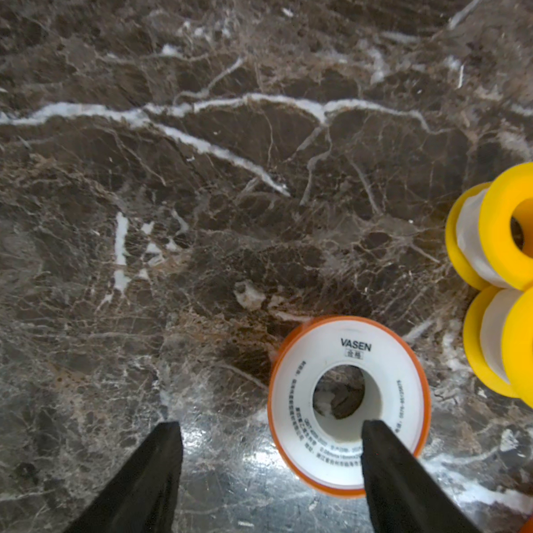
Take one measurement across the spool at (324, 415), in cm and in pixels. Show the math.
True size ≈ 7.2 cm
Edge pixels: (278, 451), (411, 350)
Size in pixels = √((411 − 278)² + (451 − 350)²) = 167 px
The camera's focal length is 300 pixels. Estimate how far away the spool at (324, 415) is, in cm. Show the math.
Depth = focal length × true size / size in pixels = 300 × 7.2 / 167 = 12.9 cm
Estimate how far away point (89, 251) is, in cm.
15.9
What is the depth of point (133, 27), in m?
0.168
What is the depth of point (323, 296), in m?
0.159
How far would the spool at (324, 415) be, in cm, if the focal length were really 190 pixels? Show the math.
Depth = focal length × true size / size in pixels = 190 × 7.2 / 167 = 8.2 cm
